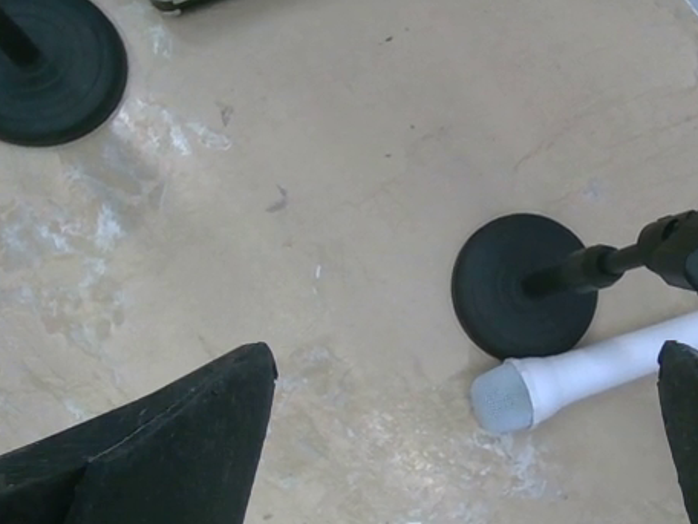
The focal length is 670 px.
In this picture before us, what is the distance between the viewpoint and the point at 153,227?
1.550ft

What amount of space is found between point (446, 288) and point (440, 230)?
1.68 inches

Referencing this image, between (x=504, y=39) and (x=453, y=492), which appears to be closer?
(x=453, y=492)

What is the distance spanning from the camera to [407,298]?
18.68 inches

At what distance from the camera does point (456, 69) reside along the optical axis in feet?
1.634

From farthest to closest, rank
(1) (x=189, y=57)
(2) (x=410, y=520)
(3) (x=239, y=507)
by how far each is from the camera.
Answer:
(1) (x=189, y=57)
(2) (x=410, y=520)
(3) (x=239, y=507)

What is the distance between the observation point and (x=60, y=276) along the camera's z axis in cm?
46.6

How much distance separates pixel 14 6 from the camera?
1.536 feet

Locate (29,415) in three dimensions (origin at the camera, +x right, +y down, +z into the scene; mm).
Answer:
(-196, 97, 454)

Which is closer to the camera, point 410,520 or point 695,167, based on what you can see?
point 410,520

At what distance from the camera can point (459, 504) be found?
0.457 meters

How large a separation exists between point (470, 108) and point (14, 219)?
1.037 ft

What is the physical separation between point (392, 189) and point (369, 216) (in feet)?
0.087

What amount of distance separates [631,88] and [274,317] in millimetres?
329

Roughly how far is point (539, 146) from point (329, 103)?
0.159m

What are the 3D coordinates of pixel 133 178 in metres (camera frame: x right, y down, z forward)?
(-0.140, -0.055, 0.476)

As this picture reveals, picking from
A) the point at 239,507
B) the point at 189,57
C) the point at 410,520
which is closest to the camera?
the point at 239,507

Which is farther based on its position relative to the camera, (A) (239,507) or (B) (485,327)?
(B) (485,327)

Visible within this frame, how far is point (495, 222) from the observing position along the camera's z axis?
47.6cm

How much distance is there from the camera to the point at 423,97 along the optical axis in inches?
19.45

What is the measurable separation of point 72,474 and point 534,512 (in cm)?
43.9

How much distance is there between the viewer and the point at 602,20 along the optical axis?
0.510 metres

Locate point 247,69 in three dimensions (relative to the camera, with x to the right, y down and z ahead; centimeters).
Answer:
(-6.9, -13.5, 49.0)
